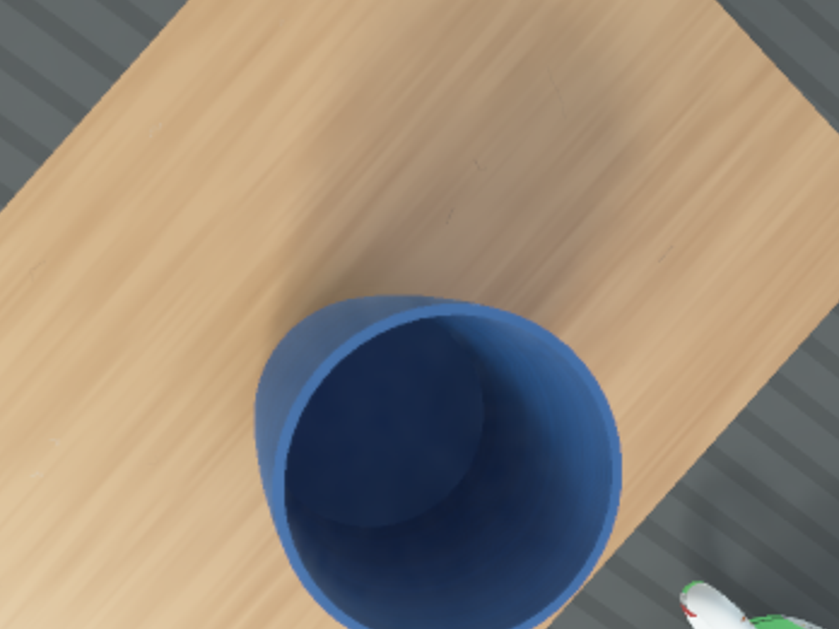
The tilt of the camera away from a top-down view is 14°.
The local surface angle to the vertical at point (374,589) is 3°.
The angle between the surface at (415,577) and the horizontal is 87°.
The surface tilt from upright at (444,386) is 90°.
